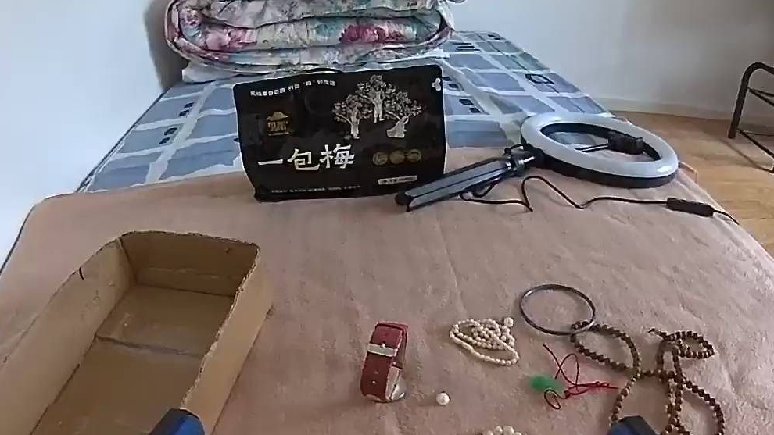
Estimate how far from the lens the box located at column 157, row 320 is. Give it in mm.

399 mm

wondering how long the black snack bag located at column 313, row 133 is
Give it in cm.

24 cm

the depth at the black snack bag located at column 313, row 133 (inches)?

21 in

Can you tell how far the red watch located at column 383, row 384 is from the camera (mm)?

315 mm

